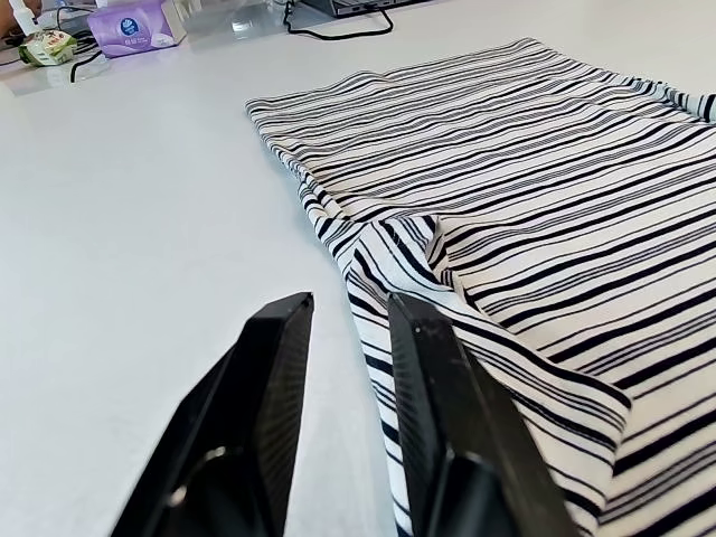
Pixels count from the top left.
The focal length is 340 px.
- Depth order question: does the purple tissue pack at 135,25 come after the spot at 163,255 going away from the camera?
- yes
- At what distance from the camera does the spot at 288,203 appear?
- 0.224 m
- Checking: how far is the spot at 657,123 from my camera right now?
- 0.242 m
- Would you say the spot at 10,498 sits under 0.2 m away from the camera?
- yes
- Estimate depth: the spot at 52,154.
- 0.316 m
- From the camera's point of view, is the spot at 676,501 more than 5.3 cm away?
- yes
